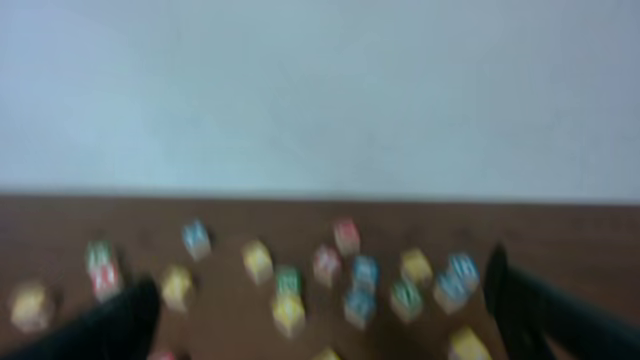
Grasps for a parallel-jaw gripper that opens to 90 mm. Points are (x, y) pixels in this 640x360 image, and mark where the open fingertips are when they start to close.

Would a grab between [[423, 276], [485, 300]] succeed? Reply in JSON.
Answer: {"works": false, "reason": "blocked"}

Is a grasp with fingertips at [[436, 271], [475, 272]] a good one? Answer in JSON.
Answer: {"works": true}

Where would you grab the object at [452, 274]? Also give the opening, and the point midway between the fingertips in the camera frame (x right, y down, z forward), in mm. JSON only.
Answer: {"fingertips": [[435, 275], [473, 298]], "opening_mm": 55, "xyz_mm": [191, 151, 450]}

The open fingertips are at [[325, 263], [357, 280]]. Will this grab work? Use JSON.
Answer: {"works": false, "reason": "finger_hits_object"}

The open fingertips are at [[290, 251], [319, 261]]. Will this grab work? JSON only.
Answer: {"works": false, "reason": "finger_hits_object"}

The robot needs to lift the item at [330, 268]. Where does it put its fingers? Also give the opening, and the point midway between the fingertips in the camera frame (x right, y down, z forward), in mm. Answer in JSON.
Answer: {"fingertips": [[311, 263], [342, 280]], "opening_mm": 54, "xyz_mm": [14, 137, 475]}

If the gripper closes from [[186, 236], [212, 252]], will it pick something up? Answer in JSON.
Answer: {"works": true}

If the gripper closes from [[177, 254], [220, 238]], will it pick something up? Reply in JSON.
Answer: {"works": true}

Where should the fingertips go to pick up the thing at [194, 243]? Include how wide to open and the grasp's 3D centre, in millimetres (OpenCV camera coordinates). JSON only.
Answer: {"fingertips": [[182, 251], [213, 235]], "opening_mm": 52, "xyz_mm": [-191, 105, 520]}

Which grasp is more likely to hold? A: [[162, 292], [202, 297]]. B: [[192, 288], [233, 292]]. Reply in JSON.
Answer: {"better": "A", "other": "finger_hits_object"}

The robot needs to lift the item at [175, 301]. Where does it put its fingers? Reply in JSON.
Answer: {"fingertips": [[162, 306], [201, 283]]}

